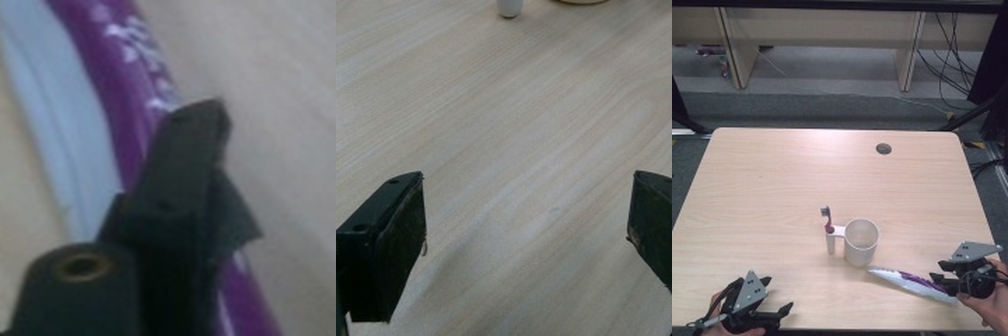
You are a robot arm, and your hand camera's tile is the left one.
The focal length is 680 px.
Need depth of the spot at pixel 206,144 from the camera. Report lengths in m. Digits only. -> 0.088
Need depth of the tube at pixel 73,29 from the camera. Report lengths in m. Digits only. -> 0.128
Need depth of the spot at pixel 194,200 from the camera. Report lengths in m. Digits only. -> 0.075
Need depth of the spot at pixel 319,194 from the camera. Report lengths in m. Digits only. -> 0.151
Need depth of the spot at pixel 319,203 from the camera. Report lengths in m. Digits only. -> 0.150
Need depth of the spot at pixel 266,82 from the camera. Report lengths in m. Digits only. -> 0.159
